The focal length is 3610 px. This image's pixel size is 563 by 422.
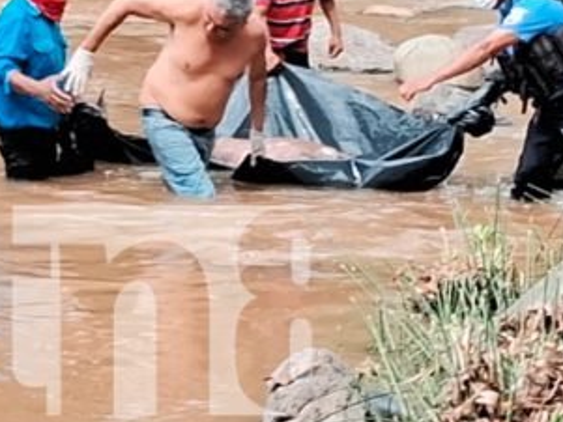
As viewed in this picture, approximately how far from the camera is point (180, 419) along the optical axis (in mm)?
9595

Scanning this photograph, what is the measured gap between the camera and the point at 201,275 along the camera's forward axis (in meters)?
12.3

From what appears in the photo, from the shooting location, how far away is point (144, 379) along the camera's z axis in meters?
10.1

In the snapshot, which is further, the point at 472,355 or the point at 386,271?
the point at 386,271

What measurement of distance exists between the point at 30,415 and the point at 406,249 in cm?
377

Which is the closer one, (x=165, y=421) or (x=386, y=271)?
(x=165, y=421)

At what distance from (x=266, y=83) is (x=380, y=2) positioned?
9.70m

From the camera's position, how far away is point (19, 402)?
31.8 ft

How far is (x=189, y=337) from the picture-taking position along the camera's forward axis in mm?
10944

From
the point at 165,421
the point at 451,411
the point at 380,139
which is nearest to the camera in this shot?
the point at 451,411

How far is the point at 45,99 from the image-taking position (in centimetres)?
1399

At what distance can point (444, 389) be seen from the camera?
813cm

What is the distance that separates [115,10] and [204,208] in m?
0.86

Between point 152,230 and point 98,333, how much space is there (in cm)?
244

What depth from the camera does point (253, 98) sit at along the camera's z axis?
1448 cm

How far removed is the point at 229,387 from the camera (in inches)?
399

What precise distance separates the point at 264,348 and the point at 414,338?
2.10m

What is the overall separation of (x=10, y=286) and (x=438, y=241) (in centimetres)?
203

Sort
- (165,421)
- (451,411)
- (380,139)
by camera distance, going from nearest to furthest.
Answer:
(451,411)
(165,421)
(380,139)

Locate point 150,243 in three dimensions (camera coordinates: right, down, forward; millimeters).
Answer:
(-469, 117, 12937)

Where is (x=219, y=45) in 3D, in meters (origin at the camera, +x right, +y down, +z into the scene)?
(-0.24, -0.65, 14.07)

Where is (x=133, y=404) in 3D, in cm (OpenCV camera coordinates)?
(-40, 52, 977)
